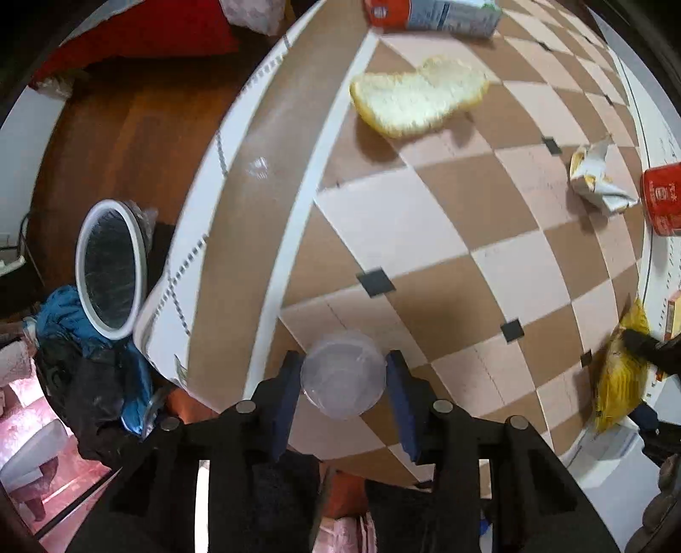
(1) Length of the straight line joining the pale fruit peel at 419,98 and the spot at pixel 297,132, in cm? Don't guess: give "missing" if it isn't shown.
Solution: 6.5
